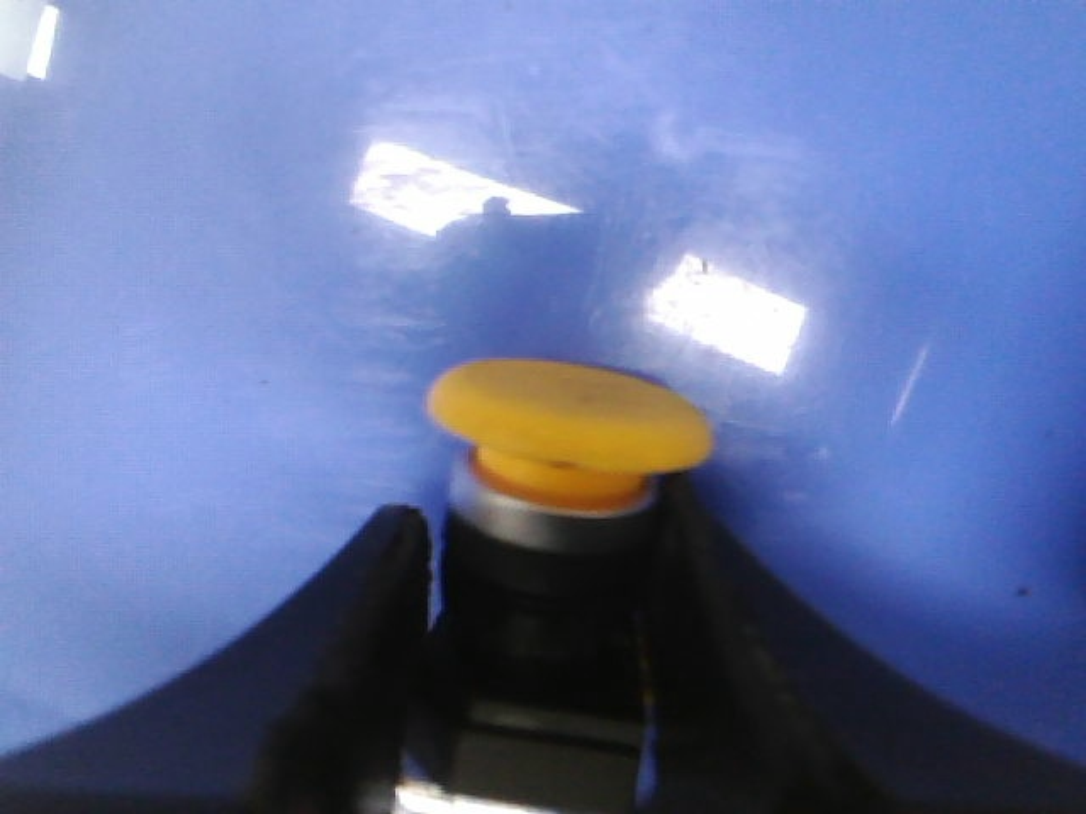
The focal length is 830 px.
What would the round yellow cap measure tip to tip (millimetres)? -> Estimated 41mm.
